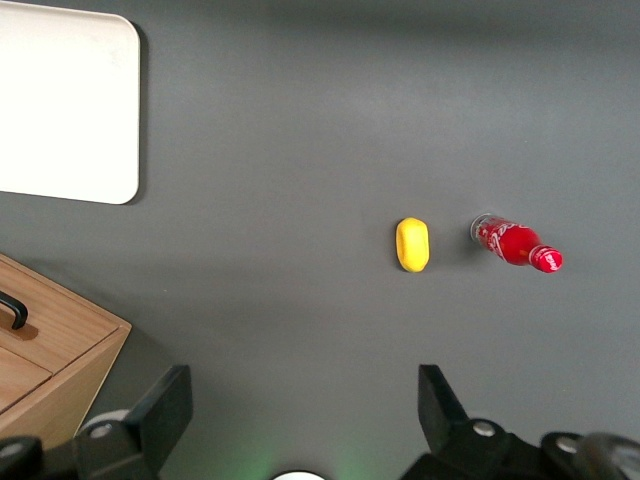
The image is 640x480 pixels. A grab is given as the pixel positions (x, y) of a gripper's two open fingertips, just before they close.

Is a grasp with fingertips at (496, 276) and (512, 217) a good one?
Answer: No

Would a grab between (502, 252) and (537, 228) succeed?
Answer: No

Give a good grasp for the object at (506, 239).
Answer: [[509, 266], [561, 237]]

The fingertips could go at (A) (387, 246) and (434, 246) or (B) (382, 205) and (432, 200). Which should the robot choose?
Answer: A

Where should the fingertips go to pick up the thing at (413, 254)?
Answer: [[389, 245], [431, 241]]

